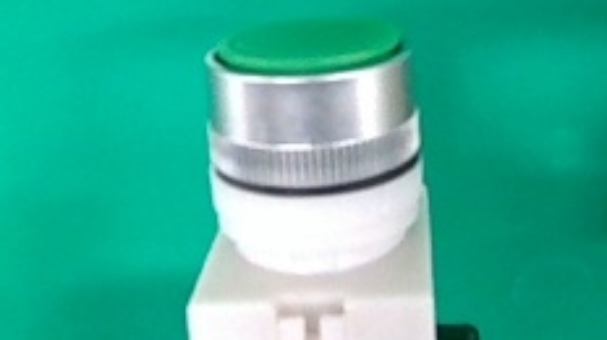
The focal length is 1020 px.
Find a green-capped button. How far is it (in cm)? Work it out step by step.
Location: (286, 48)
Opposite edges: (221, 47), (401, 47)
Apparent span = 401 - 221 = 180 px
Real span ≈ 2.4 cm
Distance from the camera = focal length × real span / apparent span = 1020 × 2.4 / 180 = 13.6 cm
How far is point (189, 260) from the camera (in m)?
0.189
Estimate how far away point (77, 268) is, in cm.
18.9
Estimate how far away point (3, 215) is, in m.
0.186
